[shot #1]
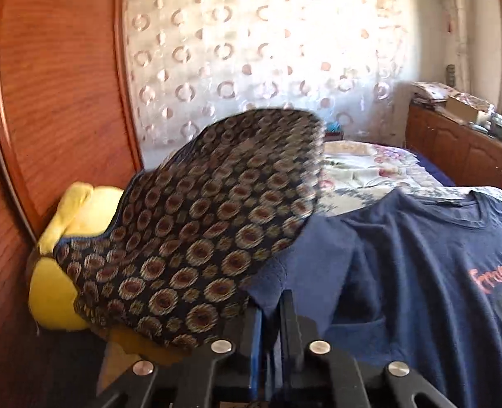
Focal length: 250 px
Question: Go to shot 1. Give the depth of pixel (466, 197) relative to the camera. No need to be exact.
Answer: about 0.33 meters

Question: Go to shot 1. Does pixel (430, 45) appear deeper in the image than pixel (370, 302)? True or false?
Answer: true

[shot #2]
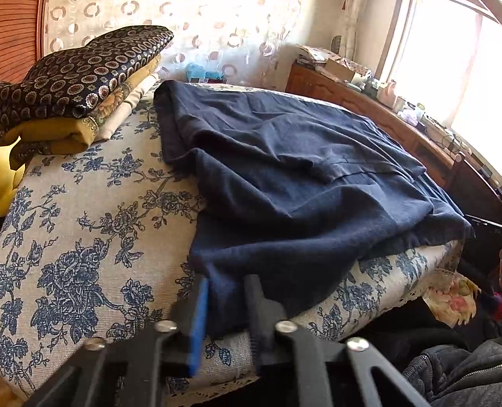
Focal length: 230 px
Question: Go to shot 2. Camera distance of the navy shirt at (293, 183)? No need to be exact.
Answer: about 0.20 meters

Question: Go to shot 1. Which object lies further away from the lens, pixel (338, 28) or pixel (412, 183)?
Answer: pixel (338, 28)

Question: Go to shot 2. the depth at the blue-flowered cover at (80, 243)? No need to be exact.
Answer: about 0.12 meters

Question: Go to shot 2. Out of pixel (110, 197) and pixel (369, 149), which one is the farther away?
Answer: pixel (369, 149)

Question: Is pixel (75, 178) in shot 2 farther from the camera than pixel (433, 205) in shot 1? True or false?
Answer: false

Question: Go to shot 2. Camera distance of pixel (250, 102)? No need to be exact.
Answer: about 0.33 meters

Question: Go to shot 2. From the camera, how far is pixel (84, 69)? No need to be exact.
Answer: about 0.16 meters

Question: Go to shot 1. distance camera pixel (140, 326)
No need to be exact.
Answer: about 0.12 meters

